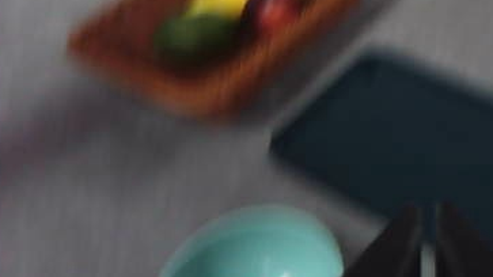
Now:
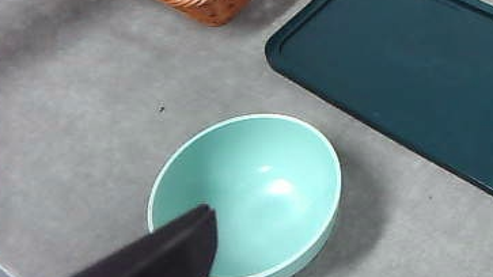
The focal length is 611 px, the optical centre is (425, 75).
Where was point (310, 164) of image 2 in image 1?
[314, 264]
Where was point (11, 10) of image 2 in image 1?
[22, 112]
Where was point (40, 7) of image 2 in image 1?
[50, 109]
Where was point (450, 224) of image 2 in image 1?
out of view
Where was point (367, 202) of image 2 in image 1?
out of view
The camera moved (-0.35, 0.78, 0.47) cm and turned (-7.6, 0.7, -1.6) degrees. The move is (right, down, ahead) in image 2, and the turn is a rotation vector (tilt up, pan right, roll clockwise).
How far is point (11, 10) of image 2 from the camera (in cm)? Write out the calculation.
In image 1: (22, 112)
Lens distortion: small
Corrected for the turn = (22, 112) rotated by (7.6, -0.7, 1.6) degrees = (11, 19)
Disparity in y = 19 - 10 = 9 px, too small to triangulate
Depth by eye: about 58.6 cm
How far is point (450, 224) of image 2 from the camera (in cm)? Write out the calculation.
In image 1: out of view, so can't triangulate
Depth by eye: about 43.0 cm
